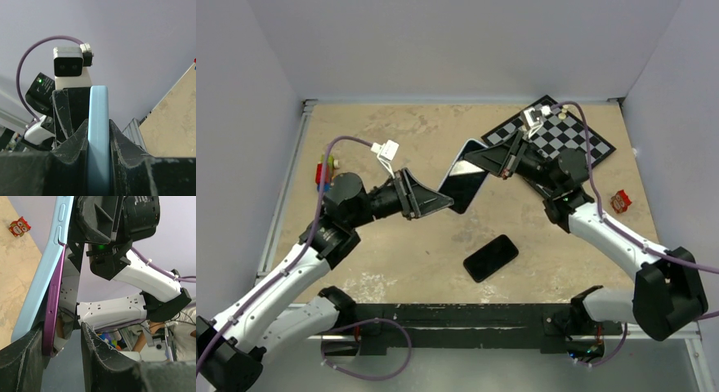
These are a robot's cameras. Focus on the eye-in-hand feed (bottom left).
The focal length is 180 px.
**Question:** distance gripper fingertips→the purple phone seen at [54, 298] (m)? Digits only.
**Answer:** 0.038

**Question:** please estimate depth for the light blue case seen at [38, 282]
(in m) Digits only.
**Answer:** 0.116

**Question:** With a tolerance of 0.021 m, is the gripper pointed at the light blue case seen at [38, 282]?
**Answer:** no

